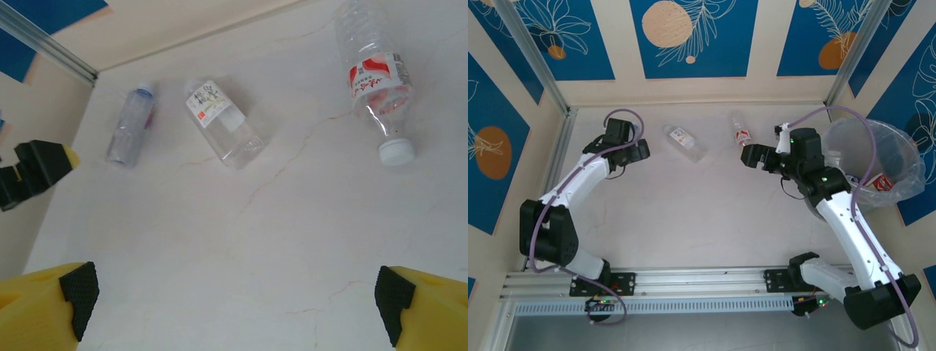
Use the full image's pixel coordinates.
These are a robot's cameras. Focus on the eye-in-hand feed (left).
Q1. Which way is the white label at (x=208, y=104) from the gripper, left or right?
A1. Left.

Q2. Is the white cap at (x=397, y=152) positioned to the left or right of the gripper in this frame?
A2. Right.

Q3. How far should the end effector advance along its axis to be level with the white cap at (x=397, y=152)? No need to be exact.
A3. 0.20 meters.

